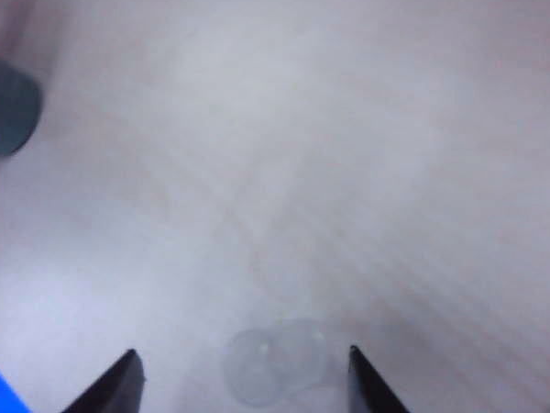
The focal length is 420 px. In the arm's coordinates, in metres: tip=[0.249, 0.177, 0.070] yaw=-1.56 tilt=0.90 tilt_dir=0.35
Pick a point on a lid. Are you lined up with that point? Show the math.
Lid: pixel (275, 366)
Where the gripper would land if it went straight down: (313, 342)
Error right in the image ~ -0.013 m
Error up in the image ~ -0.008 m
Image right, in the arm's axes = (cos(yaw), sin(yaw)) = (cos(-1.56), sin(-1.56)) = (0.011, -1.000)
Image up, in the arm's axes = (-sin(yaw), cos(yaw)) = (1.000, 0.011)
Move = error right * image right + error up * image up = -0.013 * (0.011, -1.000) + (-0.008) * (1.000, 0.011) = (-0.008, 0.013) m
Target = tip + move = (0.249, 0.177) + (-0.008, 0.013) = (0.241, 0.190) m
Distance to move = sqrt((-0.008)**2 + 0.013**2) = 0.015 m
Lined up (within 0.02 m)? 0.015 < 0.02, so yes
